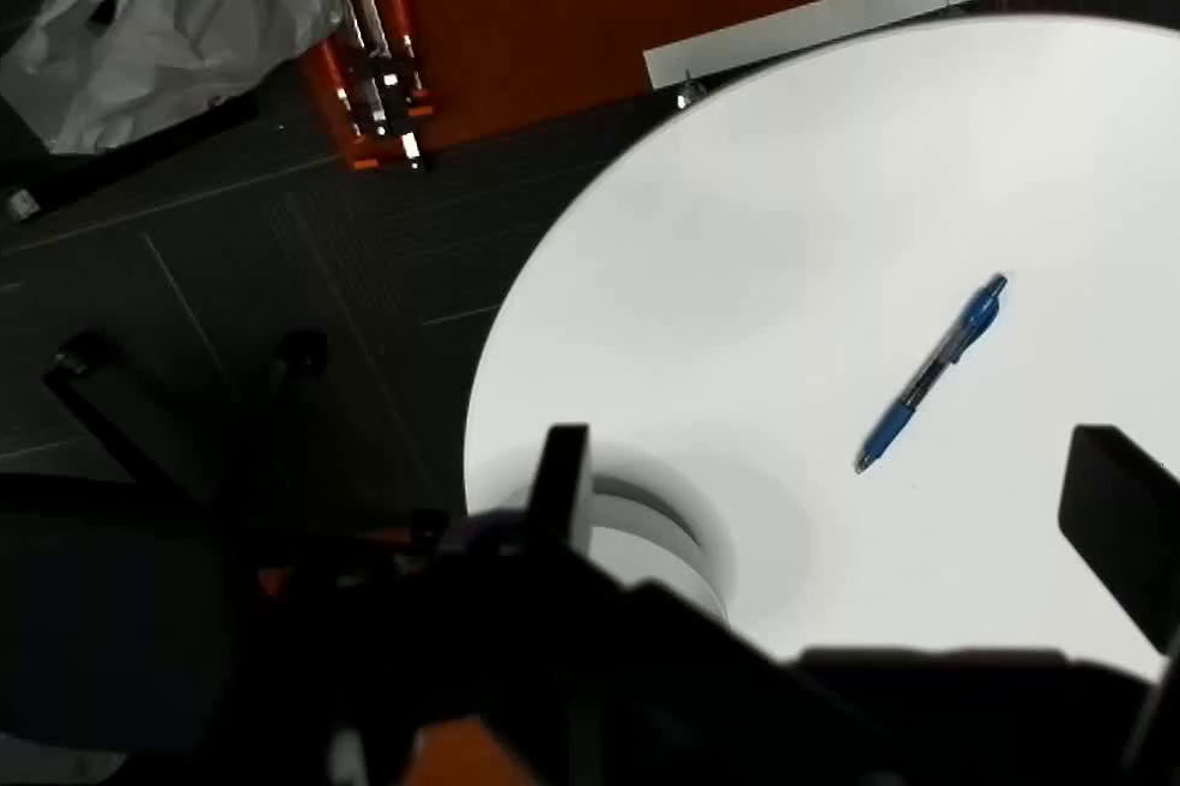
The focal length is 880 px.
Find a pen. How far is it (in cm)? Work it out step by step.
Pixel: (980, 310)
Edges: (859, 472), (1005, 278)
Span in the image = √((1005 − 859)² + (472 − 278)²) = 243 px
Physical span ≈ 13.3 cm
Depth = focal length × physical span ÷ span in the image = 880 × 13.3 ÷ 243 = 48.2 cm
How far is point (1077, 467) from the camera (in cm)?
15.6
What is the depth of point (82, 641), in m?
1.109
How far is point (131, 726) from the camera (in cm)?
116.5
